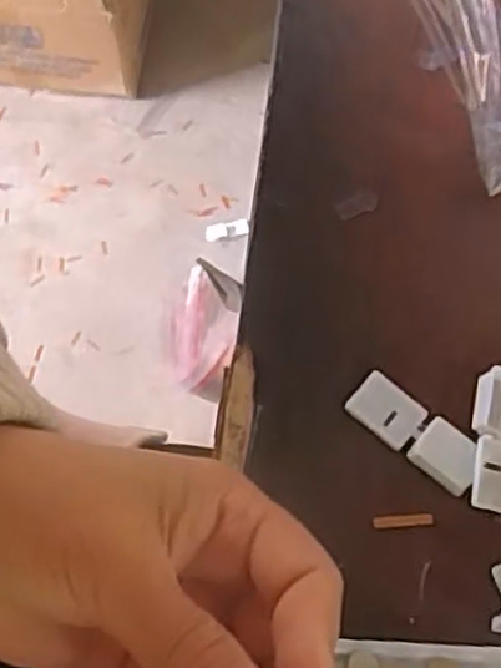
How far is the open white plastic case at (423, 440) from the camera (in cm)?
33.1
